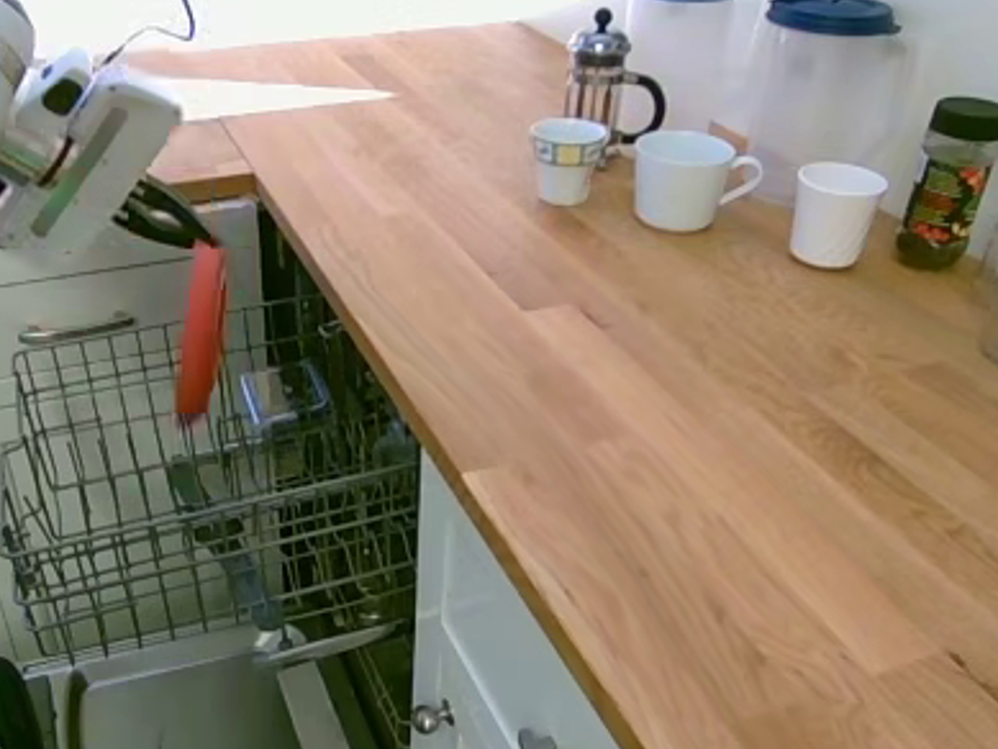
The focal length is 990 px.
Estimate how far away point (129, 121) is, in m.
0.838
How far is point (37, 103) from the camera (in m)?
0.796
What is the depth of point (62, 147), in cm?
83.4
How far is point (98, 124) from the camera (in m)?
0.836
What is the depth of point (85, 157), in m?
0.851
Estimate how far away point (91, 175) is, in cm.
85.9
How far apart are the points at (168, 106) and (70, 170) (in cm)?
10.2
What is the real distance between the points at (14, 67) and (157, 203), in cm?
20.3
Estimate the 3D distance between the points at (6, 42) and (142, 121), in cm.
15.1
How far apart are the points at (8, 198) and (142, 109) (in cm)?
14.7
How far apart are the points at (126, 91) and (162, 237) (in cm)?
14.8
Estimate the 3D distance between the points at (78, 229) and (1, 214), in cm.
6.5
